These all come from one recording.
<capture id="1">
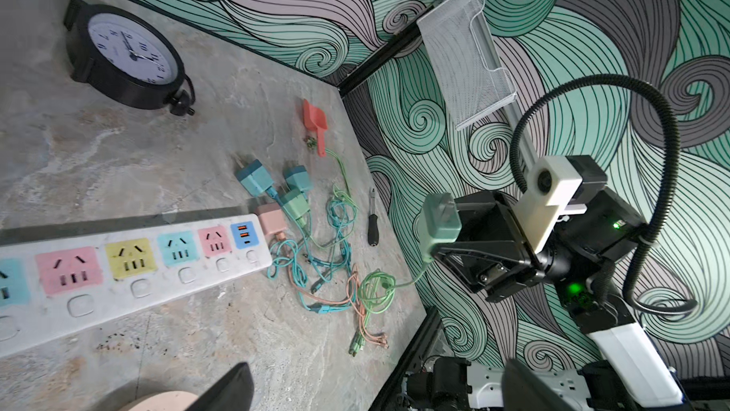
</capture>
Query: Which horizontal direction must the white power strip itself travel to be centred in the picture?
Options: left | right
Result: right
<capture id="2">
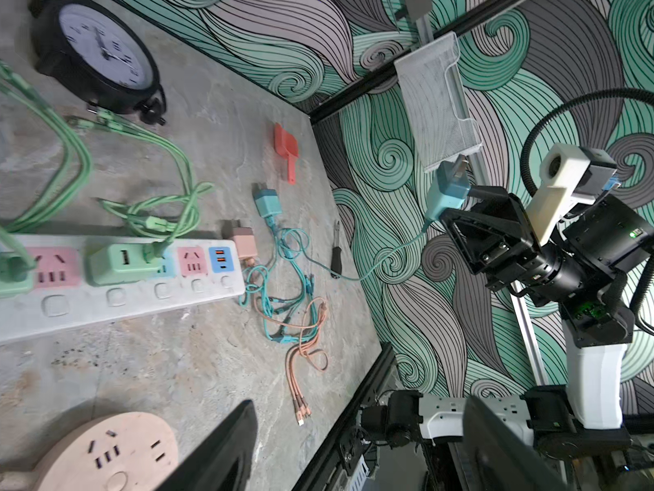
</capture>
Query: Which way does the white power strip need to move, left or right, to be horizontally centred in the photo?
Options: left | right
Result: right
